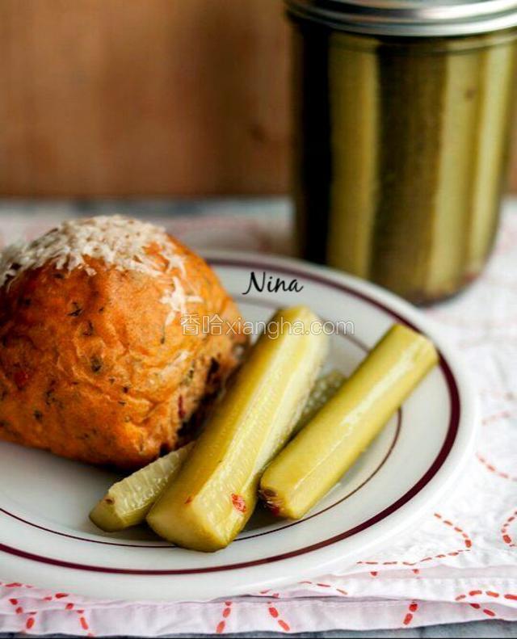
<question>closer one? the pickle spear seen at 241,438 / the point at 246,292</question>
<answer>the pickle spear seen at 241,438</answer>
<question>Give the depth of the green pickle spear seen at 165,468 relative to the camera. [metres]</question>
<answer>0.405 metres</answer>
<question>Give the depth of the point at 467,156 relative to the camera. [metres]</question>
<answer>0.494 metres</answer>
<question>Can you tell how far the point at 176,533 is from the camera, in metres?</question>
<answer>0.381 metres</answer>
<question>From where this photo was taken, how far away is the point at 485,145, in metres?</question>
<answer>0.498 metres</answer>
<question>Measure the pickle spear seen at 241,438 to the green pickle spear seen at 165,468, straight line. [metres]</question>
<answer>0.025 metres</answer>
